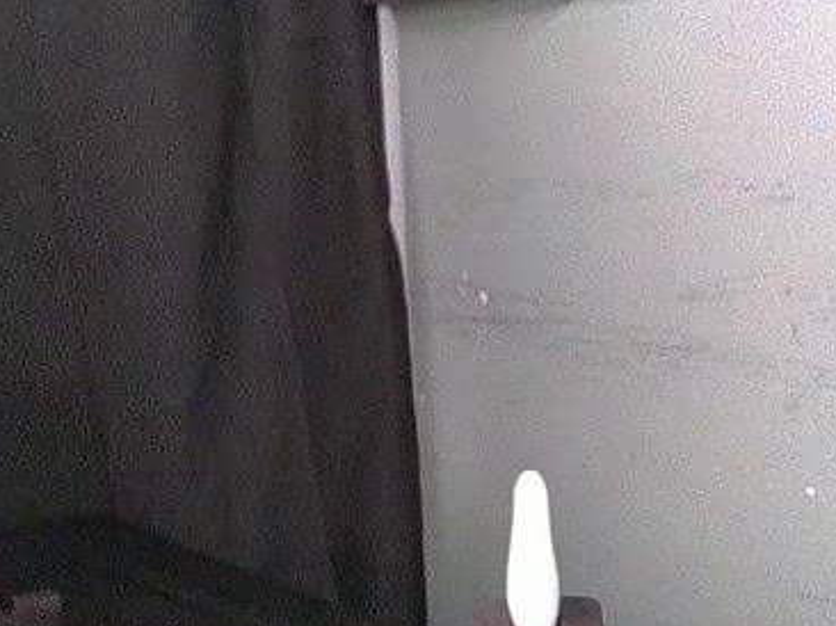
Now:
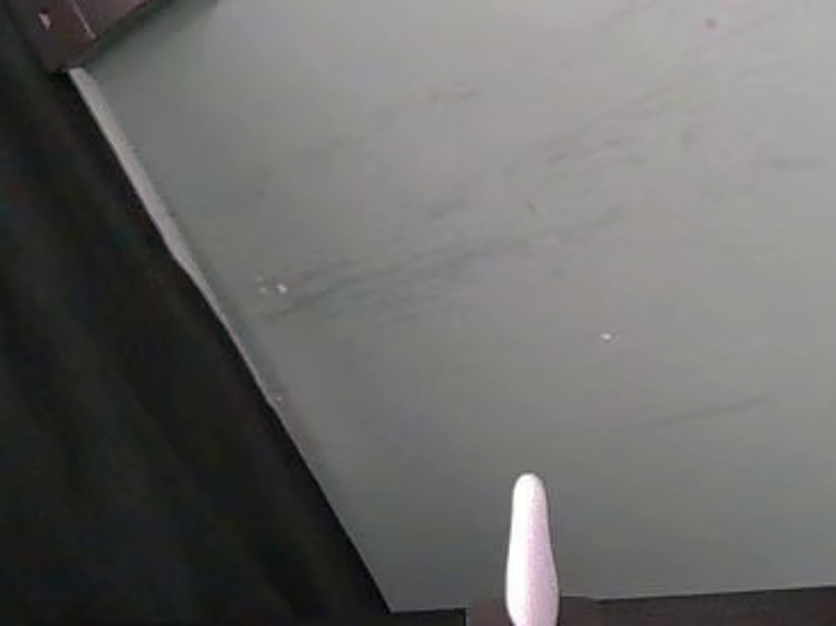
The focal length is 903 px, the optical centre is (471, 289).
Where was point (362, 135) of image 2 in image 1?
[648, 190]
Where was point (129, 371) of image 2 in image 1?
[301, 309]
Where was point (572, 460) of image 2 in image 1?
[703, 593]
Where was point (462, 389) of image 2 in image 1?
[622, 474]
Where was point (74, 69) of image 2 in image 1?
[384, 8]
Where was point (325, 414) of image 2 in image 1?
[461, 434]
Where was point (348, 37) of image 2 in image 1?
[685, 93]
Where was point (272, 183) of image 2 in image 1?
[528, 196]
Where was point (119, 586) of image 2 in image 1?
[198, 510]
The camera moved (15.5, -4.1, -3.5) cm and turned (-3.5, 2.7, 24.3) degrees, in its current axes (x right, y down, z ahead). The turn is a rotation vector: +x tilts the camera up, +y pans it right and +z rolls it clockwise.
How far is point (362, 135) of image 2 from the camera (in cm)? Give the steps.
In image 1: (648, 190)
Lens distortion: small
With the camera's turn undone = (648, 190) rotated by (3.5, -2.7, -24.3) degrees = (539, 81)
Shift in x = 539 - 362 = 177 px
Pixels from centre = 539 - 471 = 68 px
Depth = (focal length × move right - pixels from centre × move ahead) / shift = (903 × 15.5 - 68 × (-3.5)) / 177 = (13996.5 - (-238)) / 177 = 14234.5 / 177 = 80.4 cm
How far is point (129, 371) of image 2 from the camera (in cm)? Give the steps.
In image 1: (301, 309)
Lens distortion: small
With the camera's turn undone = (301, 309) rotated by (3.5, -2.7, -24.3) degrees = (270, 333)
Shift in x = 270 - 129 = 141 px
Pixels from centre = 270 - 471 = -201 px
Depth = (focal length × move right - pixels from centre × move ahead) / shift = (903 × 15.5 - (-201) × (-3.5)) / 141 = (13996.5 - 703.5) / 141 = 13293 / 141 = 94.3 cm
